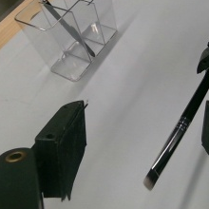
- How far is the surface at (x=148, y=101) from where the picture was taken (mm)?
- ~281 millimetres.
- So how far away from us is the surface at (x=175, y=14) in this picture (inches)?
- ~13.9 inches.
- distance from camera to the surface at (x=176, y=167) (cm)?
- ~23.1 centimetres.
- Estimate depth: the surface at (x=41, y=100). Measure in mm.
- ~321 millimetres.
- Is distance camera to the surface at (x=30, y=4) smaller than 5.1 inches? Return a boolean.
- False
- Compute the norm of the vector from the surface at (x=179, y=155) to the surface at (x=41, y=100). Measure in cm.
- ~21.2 centimetres.
